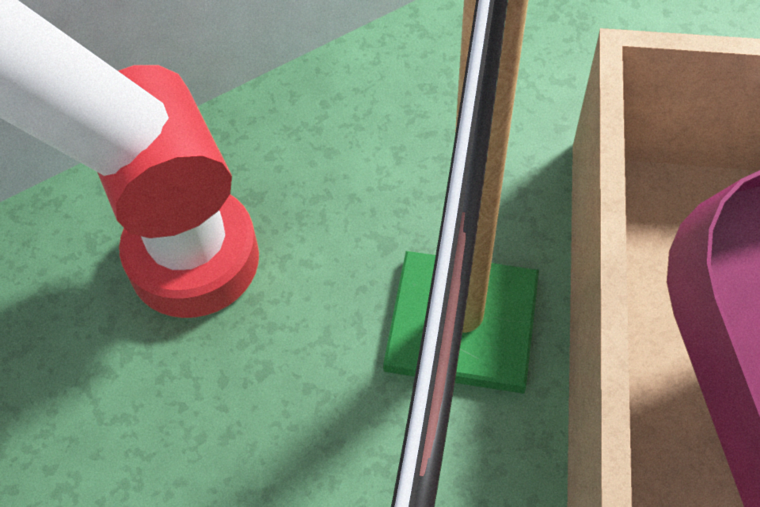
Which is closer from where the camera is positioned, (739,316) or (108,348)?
(739,316)

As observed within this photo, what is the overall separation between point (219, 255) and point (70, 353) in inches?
4.72

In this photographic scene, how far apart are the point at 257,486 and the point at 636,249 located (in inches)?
11.96

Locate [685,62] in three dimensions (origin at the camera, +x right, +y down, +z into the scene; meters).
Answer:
(0.197, -0.123, 0.614)

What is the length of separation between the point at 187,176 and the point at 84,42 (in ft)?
0.559

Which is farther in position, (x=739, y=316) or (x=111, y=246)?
(x=111, y=246)

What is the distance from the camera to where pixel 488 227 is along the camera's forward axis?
51.9 centimetres

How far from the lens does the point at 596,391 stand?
1.637 feet

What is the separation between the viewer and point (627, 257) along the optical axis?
660 mm

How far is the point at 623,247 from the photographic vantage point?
20.78 inches

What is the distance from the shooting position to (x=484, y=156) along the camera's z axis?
0.372m

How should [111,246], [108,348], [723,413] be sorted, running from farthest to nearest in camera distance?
1. [111,246]
2. [108,348]
3. [723,413]

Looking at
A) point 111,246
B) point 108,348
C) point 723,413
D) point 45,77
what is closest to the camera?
point 45,77

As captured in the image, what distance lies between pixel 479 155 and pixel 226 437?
310 millimetres

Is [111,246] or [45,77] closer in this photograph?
[45,77]

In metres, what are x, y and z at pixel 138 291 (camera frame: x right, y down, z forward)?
(-0.162, 0.026, 0.638)

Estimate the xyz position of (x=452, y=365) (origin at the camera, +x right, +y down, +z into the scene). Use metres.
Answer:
(0.028, 0.043, 0.364)

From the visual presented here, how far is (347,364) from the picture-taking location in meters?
0.627

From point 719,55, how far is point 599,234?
16.2cm

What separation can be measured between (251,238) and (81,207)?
0.146 metres

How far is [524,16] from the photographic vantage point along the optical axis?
15.44 inches

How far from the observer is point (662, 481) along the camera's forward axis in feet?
1.892

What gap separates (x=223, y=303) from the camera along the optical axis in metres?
0.642
